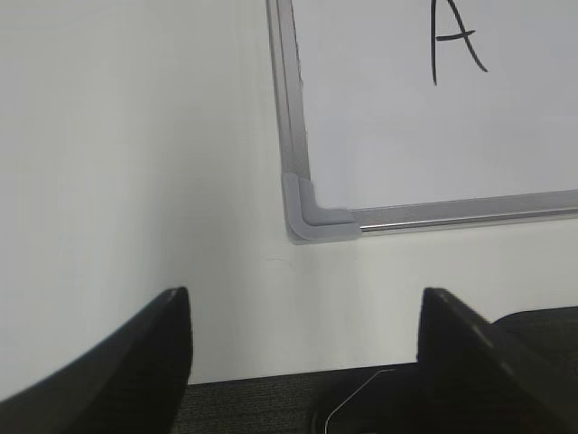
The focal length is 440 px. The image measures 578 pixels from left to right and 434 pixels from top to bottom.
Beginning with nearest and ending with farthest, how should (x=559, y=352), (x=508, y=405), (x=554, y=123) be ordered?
1. (x=508, y=405)
2. (x=559, y=352)
3. (x=554, y=123)

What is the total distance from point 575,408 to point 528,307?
0.828ft

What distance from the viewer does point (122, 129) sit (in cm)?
31.9

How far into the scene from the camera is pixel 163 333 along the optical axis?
9.9 centimetres

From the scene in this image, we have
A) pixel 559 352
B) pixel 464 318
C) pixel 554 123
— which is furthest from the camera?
pixel 554 123

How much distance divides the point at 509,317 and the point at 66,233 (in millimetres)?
297

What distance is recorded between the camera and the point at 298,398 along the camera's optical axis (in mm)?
782

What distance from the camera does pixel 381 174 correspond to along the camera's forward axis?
30.7 cm

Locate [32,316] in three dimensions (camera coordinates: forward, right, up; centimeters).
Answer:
(28.9, -16.5, -7.4)

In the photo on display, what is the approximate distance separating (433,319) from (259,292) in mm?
195

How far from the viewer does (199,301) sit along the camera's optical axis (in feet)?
0.954

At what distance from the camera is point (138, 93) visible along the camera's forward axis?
32.5 cm

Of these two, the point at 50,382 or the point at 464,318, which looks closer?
the point at 50,382

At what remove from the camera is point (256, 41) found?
33.5 cm

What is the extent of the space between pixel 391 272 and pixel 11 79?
306mm

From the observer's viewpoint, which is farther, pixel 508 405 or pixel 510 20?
pixel 510 20

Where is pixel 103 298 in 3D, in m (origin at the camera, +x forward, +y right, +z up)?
(0.292, -0.121, -0.063)

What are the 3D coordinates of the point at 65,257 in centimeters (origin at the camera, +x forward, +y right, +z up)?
(29.8, -14.9, -3.6)

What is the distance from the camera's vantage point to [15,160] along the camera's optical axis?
313 millimetres

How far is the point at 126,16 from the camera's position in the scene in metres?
0.341

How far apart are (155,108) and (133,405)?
0.270 metres

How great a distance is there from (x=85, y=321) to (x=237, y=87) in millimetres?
190

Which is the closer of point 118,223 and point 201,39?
point 118,223
